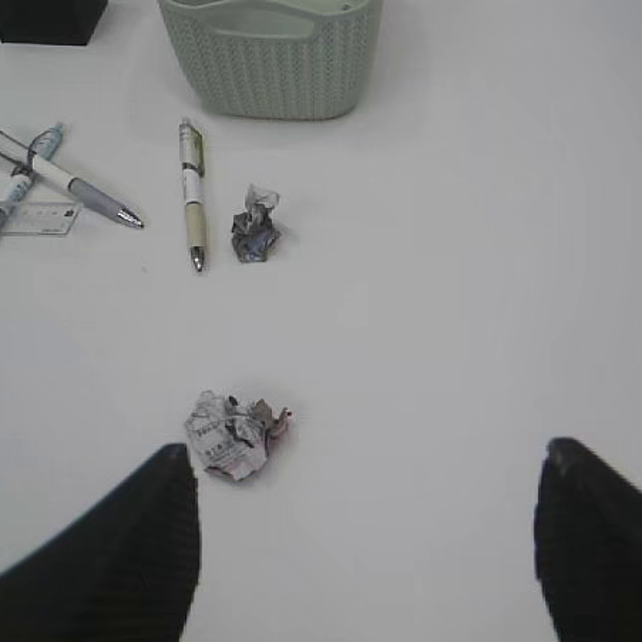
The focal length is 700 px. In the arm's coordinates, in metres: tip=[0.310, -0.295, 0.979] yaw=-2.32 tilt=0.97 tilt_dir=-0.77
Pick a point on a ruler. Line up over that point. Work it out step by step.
Ruler: at (34, 219)
Where the gripper would land: (345, 634)
Error right in the picture ≈ -0.196 m
Error up in the picture ≈ 0.244 m
Picture right, in the arm's axes = (cos(yaw), sin(yaw)) = (cos(-2.32), sin(-2.32)) = (-0.681, -0.732)
Picture up, in the arm's axes = (-sin(yaw), cos(yaw)) = (0.732, -0.681)
Move = error right × picture right + error up × picture up = -0.196 × (-0.681, -0.732) + 0.244 × (0.732, -0.681) = (0.312, -0.023) m
Target = tip + move = (0.310, -0.295) + (0.312, -0.023) = (0.622, -0.318) m
Distance to move = √(0.312² + (-0.023)²) = 0.313 m
Already lined up (within 0.02 m)? 0.313 ≥ 0.02, so no
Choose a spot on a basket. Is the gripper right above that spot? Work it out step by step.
Basket: at (256, 57)
Where the gripper would land: (345, 634)
Error right in the picture ≈ -0.059 m
Error up in the picture ≈ 0.353 m
Picture right, in the arm's axes = (cos(yaw), sin(yaw)) = (cos(-2.32), sin(-2.32)) = (-0.681, -0.732)
Picture up, in the arm's axes = (-sin(yaw), cos(yaw)) = (0.732, -0.681)
Move = error right × picture right + error up × picture up = -0.059 × (-0.681, -0.732) + 0.353 × (0.732, -0.681) = (0.299, -0.197) m
Target = tip + move = (0.310, -0.295) + (0.299, -0.197) = (0.609, -0.492) m
Distance to move = √(0.299² + (-0.197)²) = 0.358 m
Lined up (within 0.02 m)? 0.358 ≥ 0.02, so no
